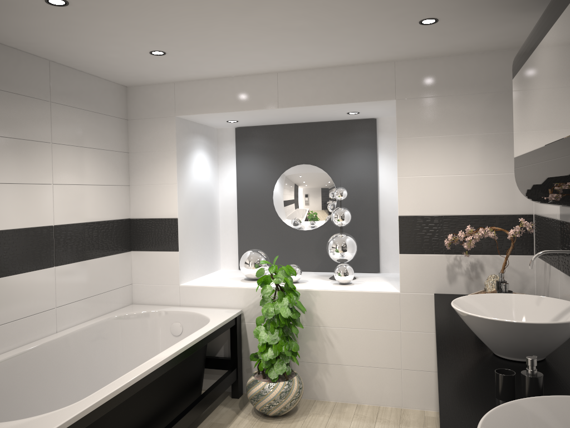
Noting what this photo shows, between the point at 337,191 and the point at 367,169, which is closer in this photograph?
the point at 337,191

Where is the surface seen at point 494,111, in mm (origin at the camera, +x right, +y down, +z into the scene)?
(1441, -595, 3393)

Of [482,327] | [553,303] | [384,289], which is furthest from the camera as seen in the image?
[384,289]

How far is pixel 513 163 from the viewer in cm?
336

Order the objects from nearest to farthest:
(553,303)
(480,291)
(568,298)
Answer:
(553,303) < (568,298) < (480,291)

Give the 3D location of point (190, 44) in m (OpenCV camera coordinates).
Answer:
(-0.59, -0.96, 3.09)

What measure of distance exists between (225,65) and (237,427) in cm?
254

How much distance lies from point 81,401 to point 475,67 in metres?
3.12

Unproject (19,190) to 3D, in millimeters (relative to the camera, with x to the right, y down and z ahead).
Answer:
(-1656, -46, 3081)

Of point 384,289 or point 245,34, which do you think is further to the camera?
point 384,289

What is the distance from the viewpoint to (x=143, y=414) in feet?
9.02

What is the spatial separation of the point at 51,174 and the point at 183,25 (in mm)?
1430

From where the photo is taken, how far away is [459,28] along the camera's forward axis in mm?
2903

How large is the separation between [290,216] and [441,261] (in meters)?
1.57

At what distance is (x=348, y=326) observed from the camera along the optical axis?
3.70 meters

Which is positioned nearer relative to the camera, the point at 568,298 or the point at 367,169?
the point at 568,298

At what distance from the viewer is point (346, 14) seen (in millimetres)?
2632

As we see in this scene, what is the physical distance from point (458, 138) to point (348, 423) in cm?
212

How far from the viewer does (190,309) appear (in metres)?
3.95

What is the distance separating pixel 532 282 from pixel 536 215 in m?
0.46

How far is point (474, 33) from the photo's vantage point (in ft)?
9.86

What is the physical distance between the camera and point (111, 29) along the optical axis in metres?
2.78

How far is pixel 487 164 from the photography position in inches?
134
